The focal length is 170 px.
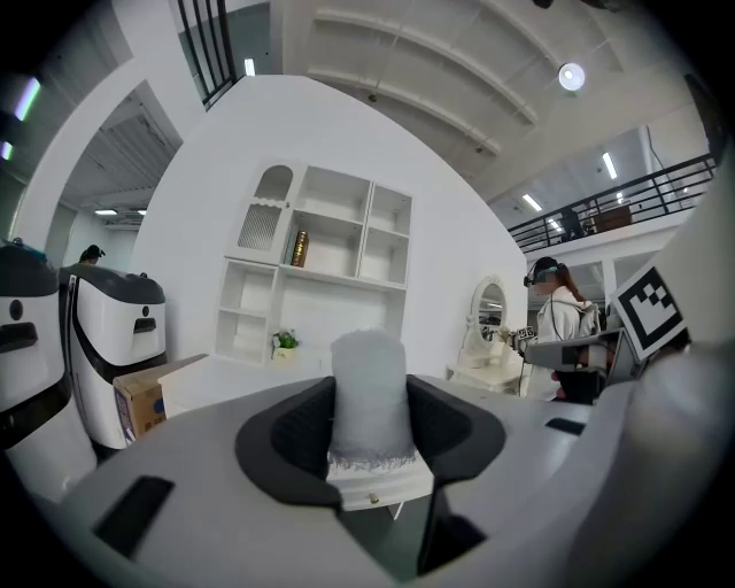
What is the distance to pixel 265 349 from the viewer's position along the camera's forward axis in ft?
2.438

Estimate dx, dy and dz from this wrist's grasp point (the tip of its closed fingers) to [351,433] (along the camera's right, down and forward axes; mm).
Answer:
(-18, 29, -24)

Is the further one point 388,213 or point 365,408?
point 388,213

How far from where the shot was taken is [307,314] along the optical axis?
1.039 metres

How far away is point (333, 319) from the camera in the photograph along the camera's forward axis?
1.082 m

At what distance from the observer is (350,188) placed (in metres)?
1.046

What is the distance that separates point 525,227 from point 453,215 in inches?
156.81

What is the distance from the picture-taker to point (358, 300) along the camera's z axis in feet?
3.740

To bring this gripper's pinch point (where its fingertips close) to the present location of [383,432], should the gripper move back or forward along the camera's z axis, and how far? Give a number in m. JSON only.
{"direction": "back", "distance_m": 0.025}

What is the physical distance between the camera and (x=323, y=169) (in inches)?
34.94

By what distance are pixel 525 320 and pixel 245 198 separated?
2905 mm

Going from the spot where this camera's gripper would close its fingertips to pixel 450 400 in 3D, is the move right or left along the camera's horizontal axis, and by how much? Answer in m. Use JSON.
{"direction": "right", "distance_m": 0.032}

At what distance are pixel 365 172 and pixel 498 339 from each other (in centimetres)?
181.3

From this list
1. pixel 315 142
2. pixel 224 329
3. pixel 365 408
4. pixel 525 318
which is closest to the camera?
pixel 365 408

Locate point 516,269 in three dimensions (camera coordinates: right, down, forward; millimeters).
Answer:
(1796, -301, 1728)

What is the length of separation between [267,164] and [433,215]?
129.7cm

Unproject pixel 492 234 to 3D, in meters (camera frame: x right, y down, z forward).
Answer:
(1.364, -0.655, 1.627)

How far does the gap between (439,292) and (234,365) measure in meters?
1.404

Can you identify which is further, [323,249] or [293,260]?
[323,249]

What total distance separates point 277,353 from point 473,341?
4.975 feet

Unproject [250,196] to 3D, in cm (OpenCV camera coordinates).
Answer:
(-62.8, -51.9, 75.0)

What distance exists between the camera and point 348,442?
0.083m

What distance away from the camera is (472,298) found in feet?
4.723

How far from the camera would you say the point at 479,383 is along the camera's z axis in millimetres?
980

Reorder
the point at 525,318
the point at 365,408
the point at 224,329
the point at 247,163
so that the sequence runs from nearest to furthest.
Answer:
1. the point at 365,408
2. the point at 224,329
3. the point at 247,163
4. the point at 525,318

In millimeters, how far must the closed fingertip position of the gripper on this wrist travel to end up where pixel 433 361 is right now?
1353

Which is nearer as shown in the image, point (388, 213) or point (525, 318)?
point (388, 213)
